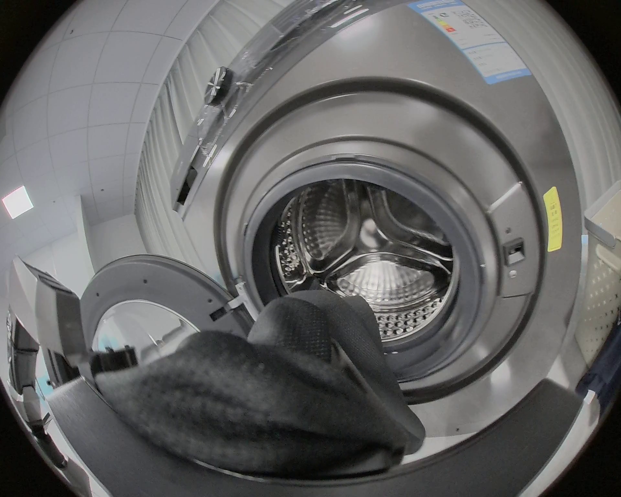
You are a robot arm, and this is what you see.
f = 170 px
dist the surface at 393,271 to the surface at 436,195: 374 mm
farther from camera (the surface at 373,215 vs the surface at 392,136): the surface at 373,215
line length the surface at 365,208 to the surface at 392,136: 304 mm
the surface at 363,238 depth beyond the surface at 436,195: 334 mm
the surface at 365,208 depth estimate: 412 mm
